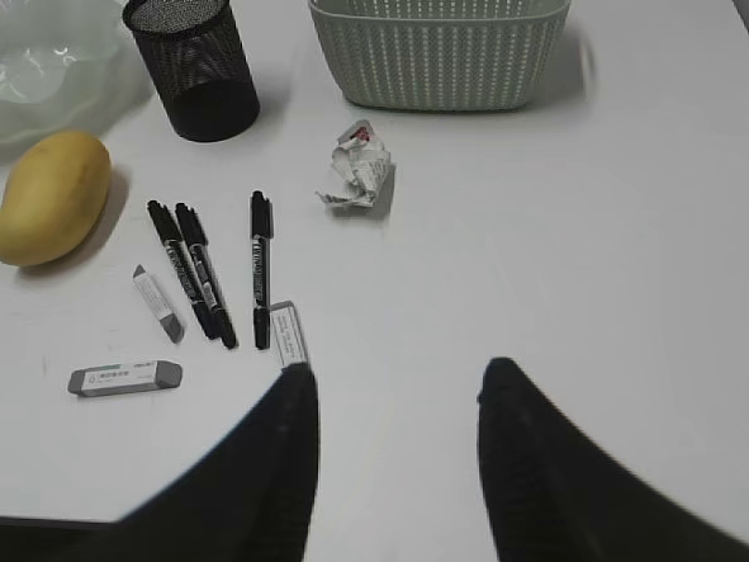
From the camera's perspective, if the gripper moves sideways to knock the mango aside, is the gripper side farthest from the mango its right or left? right
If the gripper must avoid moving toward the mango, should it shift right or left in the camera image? right
